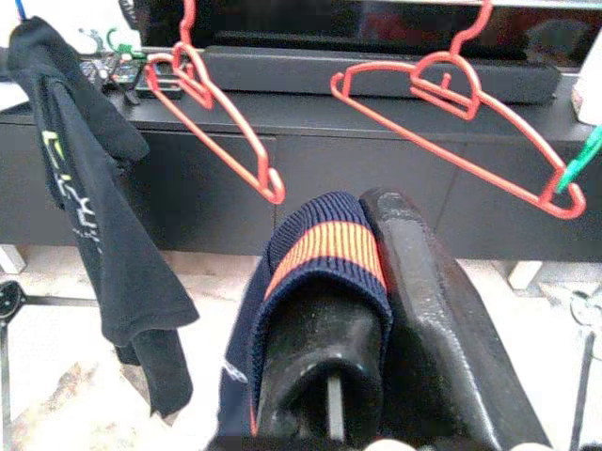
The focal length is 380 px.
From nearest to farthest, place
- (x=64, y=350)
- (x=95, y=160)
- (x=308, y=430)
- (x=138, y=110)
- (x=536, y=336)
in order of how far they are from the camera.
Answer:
(x=308, y=430), (x=95, y=160), (x=138, y=110), (x=64, y=350), (x=536, y=336)

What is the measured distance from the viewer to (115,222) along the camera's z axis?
16.46 inches

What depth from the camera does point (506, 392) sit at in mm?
67

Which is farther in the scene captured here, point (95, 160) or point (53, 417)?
point (53, 417)

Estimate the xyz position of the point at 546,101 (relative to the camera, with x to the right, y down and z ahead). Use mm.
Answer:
(570, -283, 883)

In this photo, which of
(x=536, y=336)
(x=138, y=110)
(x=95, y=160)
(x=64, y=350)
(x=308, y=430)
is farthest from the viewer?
(x=536, y=336)

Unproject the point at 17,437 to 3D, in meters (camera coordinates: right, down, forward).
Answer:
(-0.593, 0.448, 0.797)

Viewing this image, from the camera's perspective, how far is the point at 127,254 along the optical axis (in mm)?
435

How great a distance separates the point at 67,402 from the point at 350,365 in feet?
3.359

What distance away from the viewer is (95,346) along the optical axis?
3.145ft

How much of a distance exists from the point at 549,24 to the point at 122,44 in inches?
40.54

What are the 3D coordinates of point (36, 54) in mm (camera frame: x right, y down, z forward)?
(-287, -182, 410)

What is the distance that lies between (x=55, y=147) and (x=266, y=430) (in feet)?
1.679

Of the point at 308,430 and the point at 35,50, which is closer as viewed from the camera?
the point at 308,430

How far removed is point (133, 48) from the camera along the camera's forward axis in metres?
0.941

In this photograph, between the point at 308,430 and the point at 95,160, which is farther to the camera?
the point at 95,160

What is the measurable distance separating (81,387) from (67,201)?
0.574m

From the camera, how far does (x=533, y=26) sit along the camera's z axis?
2.947 ft

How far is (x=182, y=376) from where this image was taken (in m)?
0.707

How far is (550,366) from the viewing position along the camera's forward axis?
3.331 feet

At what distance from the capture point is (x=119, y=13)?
37.24 inches

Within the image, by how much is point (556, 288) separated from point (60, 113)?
141.8 centimetres

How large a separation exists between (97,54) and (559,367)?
146.5cm
